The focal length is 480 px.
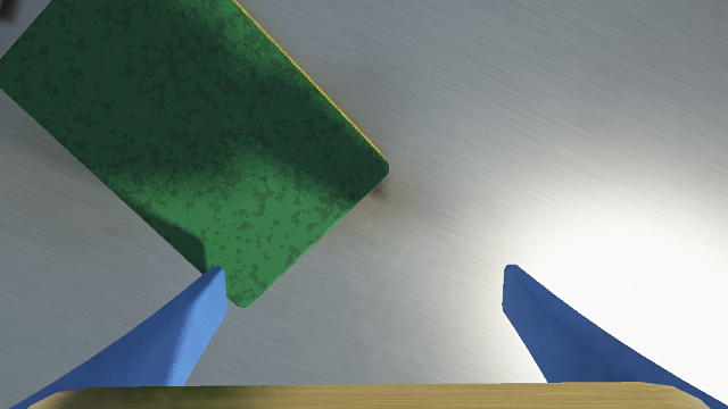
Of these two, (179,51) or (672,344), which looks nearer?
(179,51)

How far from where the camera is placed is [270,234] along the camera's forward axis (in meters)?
0.17

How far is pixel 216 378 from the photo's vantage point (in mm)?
219

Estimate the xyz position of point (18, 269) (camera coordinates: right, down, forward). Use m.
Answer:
(-0.149, 0.028, 0.208)

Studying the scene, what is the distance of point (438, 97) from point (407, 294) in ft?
0.28

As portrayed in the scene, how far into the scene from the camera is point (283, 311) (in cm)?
21.3

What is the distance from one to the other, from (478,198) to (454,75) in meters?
0.05

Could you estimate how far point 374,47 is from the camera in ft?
0.63

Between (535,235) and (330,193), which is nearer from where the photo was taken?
(330,193)

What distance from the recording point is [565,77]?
0.641 ft

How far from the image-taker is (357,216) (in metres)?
0.20

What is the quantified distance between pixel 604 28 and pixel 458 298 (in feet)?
0.41

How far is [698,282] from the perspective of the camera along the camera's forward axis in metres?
0.21

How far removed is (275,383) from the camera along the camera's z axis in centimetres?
21.9

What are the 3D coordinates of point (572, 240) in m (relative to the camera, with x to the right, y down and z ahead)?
(0.091, 0.016, 0.208)

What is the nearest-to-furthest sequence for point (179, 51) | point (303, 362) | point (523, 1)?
point (179, 51), point (523, 1), point (303, 362)

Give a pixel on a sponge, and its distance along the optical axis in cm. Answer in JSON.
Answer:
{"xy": [196, 128], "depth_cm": 15.8}

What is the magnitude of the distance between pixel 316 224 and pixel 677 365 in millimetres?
182
